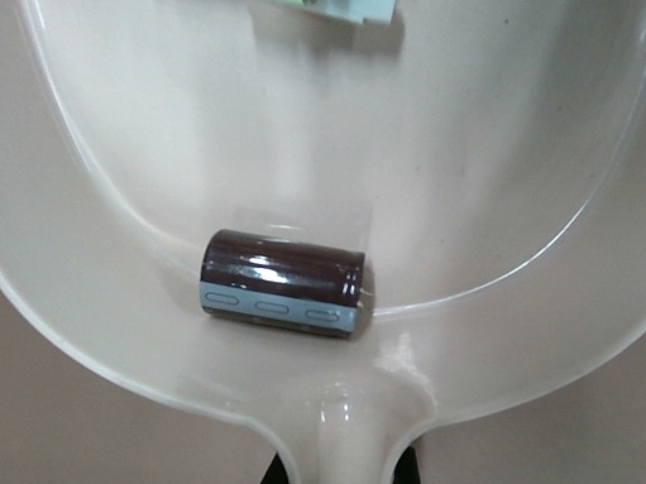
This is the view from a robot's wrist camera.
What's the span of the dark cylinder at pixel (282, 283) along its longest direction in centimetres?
5.5
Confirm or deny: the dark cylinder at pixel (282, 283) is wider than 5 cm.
No.
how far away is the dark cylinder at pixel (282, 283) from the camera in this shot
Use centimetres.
16.9
